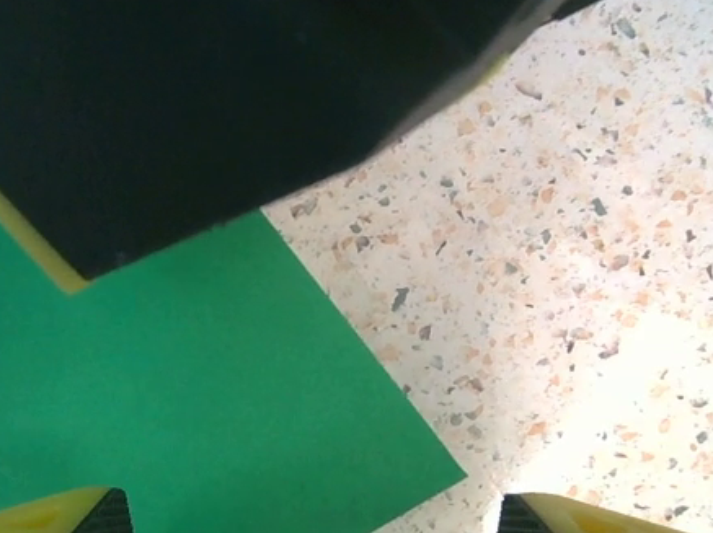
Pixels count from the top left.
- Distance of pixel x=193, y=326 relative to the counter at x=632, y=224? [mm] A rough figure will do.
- 99 millimetres
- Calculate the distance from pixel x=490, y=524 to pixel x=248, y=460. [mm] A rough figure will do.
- 53 millimetres
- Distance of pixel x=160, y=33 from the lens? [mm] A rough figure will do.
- 36 millimetres
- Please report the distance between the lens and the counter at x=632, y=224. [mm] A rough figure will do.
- 145 millimetres
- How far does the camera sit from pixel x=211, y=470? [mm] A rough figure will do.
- 133 millimetres
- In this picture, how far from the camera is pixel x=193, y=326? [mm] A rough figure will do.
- 136 millimetres
